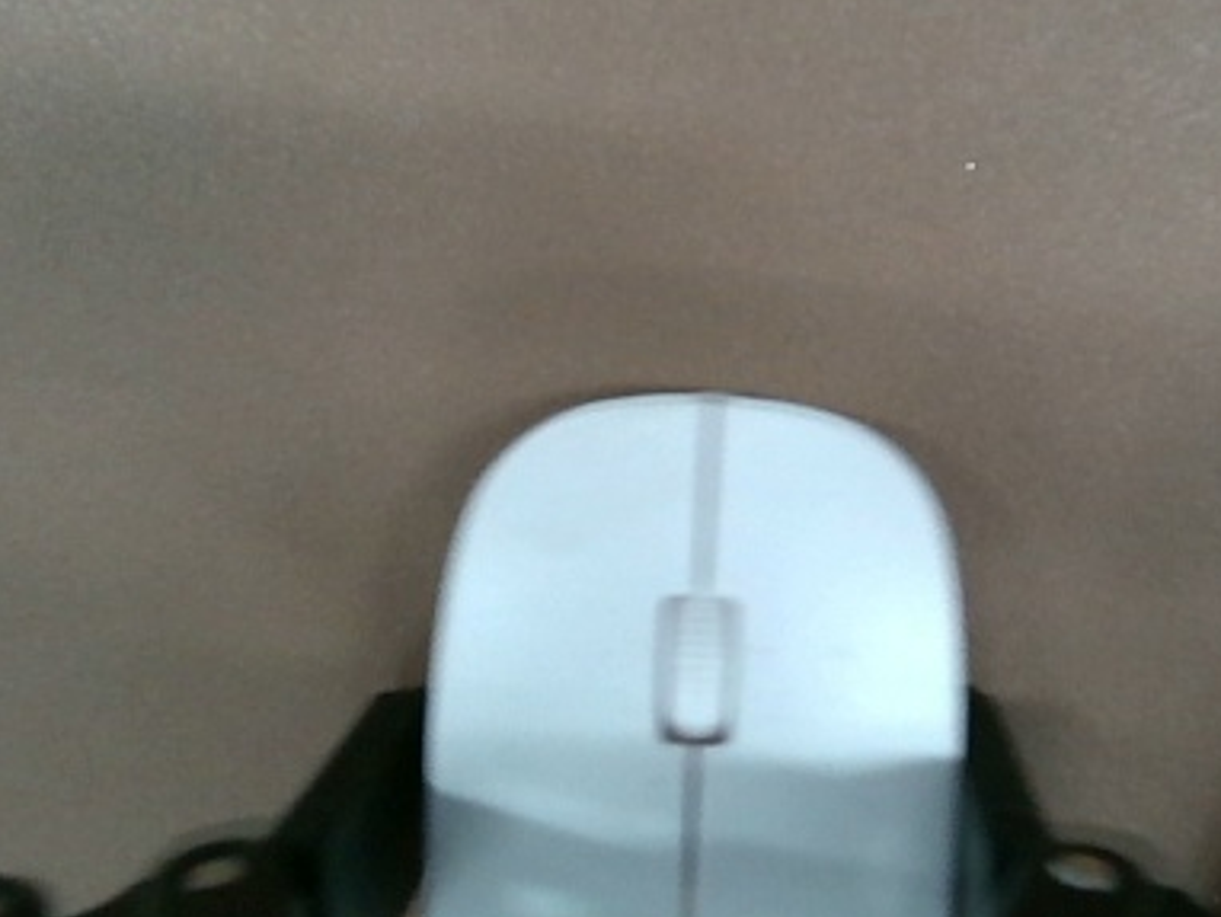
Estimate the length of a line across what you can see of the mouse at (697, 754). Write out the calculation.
Real size ~ 5.7 cm
Edge pixels: (426, 750), (960, 759)
Size in pixels = sqrt((960 - 426)**2 + (759 - 750)**2) = 534 px
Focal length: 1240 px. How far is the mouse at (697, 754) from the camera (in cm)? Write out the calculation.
Distance from the camera = focal length * real size / size in pixels = 1240 * 5.7 / 534 = 13.2 cm
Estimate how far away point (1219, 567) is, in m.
0.142
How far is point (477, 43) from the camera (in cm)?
13.6
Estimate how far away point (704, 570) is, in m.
0.134
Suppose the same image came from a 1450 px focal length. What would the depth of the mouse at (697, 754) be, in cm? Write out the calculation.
Distance from the camera = focal length * real size / size in pixels = 1450 * 5.7 / 534 = 15.5 cm
